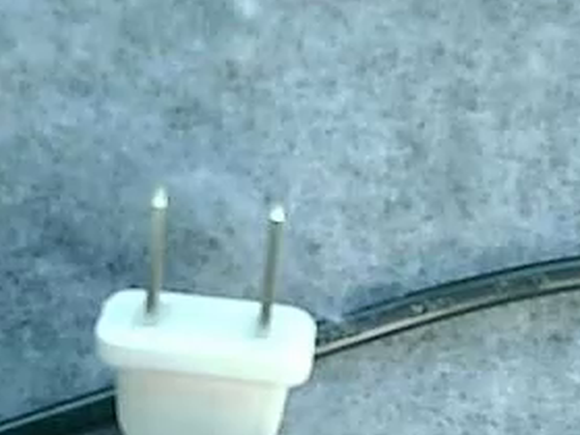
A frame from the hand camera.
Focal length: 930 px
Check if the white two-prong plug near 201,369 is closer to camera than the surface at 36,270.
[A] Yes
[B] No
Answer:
[A]
